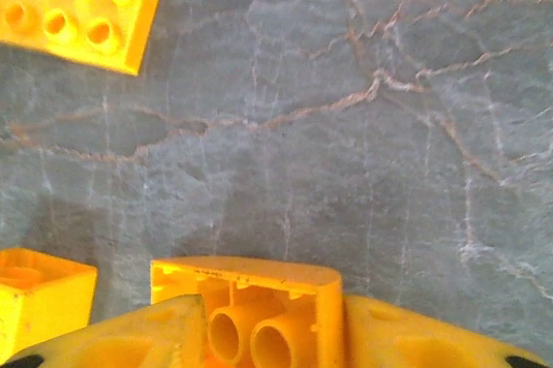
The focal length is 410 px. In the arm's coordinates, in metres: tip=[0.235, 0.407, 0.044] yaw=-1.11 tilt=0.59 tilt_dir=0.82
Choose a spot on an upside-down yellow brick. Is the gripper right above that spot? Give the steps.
Upside-down yellow brick: pixel (256, 315)
Spot straight below the gripper: (272, 313)
Error right in the picture ~ -0.004 m
Error up in the picture ~ -0.002 m
Picture right, in the arm's axes = (cos(yaw), sin(yaw)) = (cos(-1.11), sin(-1.11)) = (0.445, -0.896)
Picture up, in the arm's axes = (-sin(yaw), cos(yaw)) = (0.896, 0.445)
Move = error right * picture right + error up * picture up = -0.004 * (0.445, -0.896) + (-0.002) * (0.896, 0.445) = (-0.004, 0.003) m
New position = tip + move = (0.235, 0.407) + (-0.004, 0.003) = (0.231, 0.410) m
Length of the move = sqrt((-0.004)**2 + 0.003**2) = 0.005 m
Lined up (within 0.02 m)? 0.005 < 0.02, so yes
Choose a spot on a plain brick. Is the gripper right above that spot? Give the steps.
Plain brick: pixel (8, 315)
Spot straight below the gripper: (272, 313)
Error right in the picture ~ -0.065 m
Error up in the picture ~ -0.003 m
Picture right, in the arm's axes = (cos(yaw), sin(yaw)) = (cos(-1.11), sin(-1.11)) = (0.445, -0.896)
Picture up, in the arm's axes = (-sin(yaw), cos(yaw)) = (0.896, 0.445)
Move = error right * picture right + error up * picture up = -0.065 * (0.445, -0.896) + (-0.003) * (0.896, 0.445) = (-0.032, 0.057) m
New position = tip + move = (0.235, 0.407) + (-0.032, 0.057) = (0.203, 0.464) m
Length of the move = sqrt((-0.032)**2 + 0.057**2) = 0.065 m
Lined up (within 0.02 m)? 0.065 >= 0.02, so no
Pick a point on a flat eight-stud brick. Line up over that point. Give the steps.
Flat eight-stud brick: pixel (60, 5)
Spot straight below the gripper: (272, 313)
Error right in the picture ~ -0.072 m
Error up in the picture ~ 0.088 m
Picture right, in the arm's axes = (cos(yaw), sin(yaw)) = (cos(-1.11), sin(-1.11)) = (0.445, -0.896)
Picture up, in the arm's axes = (-sin(yaw), cos(yaw)) = (0.896, 0.445)
Move = error right * picture right + error up * picture up = -0.072 * (0.445, -0.896) + 0.088 * (0.896, 0.445) = (0.047, 0.104) m
New position = tip + move = (0.235, 0.407) + (0.047, 0.104) = (0.282, 0.511) m
Length of the move = sqrt(0.047**2 + 0.104**2) = 0.114 m
Lined up before the move (within 0.02 m)? 0.114 >= 0.02, so no
